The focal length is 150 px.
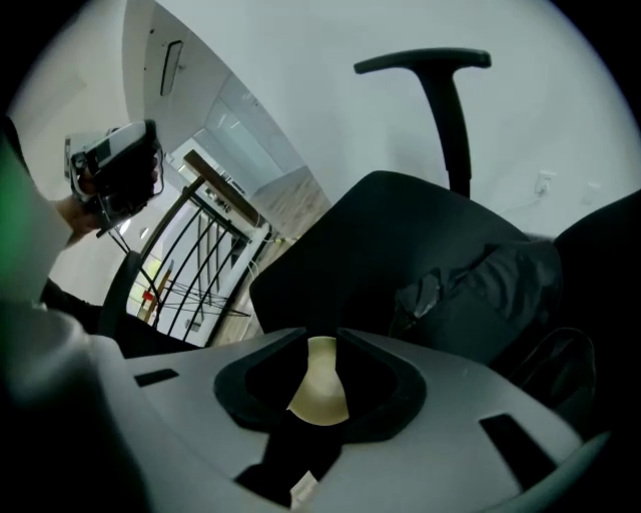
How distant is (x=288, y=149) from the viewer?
269.3 centimetres

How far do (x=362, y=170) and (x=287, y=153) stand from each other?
2.902m

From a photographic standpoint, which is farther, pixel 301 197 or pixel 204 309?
pixel 301 197

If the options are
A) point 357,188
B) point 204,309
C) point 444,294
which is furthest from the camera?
point 204,309

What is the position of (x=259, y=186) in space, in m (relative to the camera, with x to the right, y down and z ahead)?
(-1.706, -2.030, 4.092)

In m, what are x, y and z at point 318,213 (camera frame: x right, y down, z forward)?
(0.012, -0.424, 1.507)

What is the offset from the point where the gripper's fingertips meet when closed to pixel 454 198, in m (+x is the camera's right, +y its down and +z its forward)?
(0.273, -0.164, 0.120)

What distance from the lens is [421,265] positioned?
227 mm

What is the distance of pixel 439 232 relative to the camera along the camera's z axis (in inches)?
8.81

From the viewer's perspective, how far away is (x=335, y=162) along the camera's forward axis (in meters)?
0.643

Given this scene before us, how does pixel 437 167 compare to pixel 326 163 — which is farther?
pixel 326 163

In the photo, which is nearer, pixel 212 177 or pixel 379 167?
pixel 379 167

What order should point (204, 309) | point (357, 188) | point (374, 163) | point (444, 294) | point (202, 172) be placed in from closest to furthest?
point (444, 294)
point (357, 188)
point (374, 163)
point (202, 172)
point (204, 309)

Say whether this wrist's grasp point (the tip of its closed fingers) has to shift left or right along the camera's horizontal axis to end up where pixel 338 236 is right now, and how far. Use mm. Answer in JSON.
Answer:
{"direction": "right", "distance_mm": 55}

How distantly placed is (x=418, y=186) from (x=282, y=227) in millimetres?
1600

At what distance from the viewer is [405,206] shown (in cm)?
28.4

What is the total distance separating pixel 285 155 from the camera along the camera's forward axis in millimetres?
2848

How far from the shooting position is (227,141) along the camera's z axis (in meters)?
2.924

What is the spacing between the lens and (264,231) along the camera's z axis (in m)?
1.764

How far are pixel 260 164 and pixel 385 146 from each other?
3.772 metres

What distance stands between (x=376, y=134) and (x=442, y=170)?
11.38 inches

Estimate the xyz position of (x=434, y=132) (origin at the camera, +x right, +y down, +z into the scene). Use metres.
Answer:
(0.390, -0.412, 0.348)

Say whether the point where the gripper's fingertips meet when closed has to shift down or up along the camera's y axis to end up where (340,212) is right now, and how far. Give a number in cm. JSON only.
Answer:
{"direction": "up", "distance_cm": 16.5}

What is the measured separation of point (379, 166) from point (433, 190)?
392 millimetres

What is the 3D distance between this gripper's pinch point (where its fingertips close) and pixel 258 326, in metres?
1.208

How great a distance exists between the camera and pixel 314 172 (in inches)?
29.14

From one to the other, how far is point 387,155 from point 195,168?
5.544 ft
